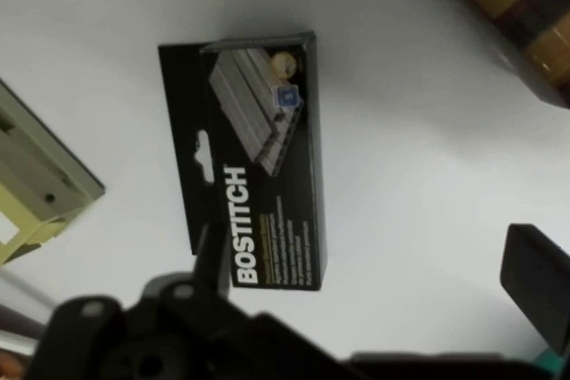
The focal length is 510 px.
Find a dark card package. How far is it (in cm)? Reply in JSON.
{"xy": [239, 82], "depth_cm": 19.9}
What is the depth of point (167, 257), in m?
0.284
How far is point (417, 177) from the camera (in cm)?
23.1
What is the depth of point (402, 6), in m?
0.205
